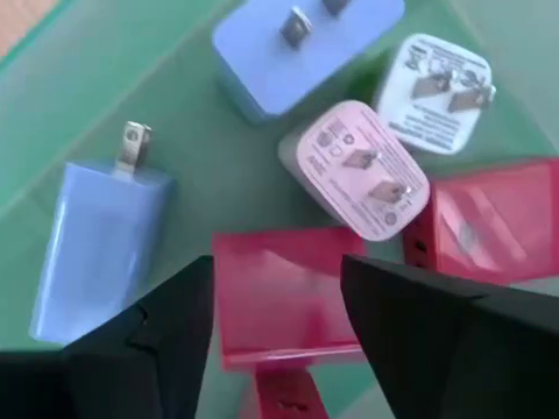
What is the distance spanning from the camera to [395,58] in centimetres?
12.1

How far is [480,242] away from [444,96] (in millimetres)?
57

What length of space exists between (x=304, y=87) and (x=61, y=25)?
105 millimetres

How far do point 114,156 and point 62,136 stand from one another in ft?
0.071

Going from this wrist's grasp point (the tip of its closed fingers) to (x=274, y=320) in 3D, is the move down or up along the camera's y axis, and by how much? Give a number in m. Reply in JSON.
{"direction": "down", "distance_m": 0.019}

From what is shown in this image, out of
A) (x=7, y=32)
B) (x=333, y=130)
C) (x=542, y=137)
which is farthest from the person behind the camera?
(x=542, y=137)

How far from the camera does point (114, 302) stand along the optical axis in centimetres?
11.1

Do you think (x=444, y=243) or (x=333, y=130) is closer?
(x=333, y=130)

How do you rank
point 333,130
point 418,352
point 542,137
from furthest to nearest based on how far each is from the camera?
point 542,137, point 333,130, point 418,352

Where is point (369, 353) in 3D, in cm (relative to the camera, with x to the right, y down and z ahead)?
(2.1, 3.4, 9.1)

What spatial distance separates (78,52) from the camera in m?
0.139

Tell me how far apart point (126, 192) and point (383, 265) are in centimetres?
7.3

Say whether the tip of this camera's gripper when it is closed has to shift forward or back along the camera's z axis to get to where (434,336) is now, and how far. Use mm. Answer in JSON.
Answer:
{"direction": "back", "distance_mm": 45}

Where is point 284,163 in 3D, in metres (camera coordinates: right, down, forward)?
(0.002, -0.017, 0.142)

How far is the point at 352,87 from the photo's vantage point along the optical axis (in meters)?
0.157

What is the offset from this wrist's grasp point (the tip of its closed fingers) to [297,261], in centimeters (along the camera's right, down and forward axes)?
(0.5, -0.1, 2.0)

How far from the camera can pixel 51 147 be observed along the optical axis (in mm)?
143

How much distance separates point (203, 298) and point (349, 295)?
0.128 feet

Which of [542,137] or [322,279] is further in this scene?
[542,137]

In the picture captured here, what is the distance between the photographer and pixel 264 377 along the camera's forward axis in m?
0.159

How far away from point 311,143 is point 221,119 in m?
0.057

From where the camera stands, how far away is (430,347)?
66mm

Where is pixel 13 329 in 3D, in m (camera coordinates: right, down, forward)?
(-0.115, 0.052, 0.153)

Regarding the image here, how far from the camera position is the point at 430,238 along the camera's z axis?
14.6 cm

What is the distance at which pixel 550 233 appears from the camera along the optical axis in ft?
0.487

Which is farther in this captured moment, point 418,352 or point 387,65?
point 387,65

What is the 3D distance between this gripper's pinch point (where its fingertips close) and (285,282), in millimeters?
20
